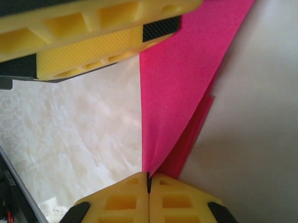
**Moving forward 300 millimetres along where it's aimed, does the hand stay short of the dark strip at (9,179)?**
No

**My fingers vs the dark strip at (9,179): how far apart, left to right in millimeters?**
Just about 222 millimetres left.

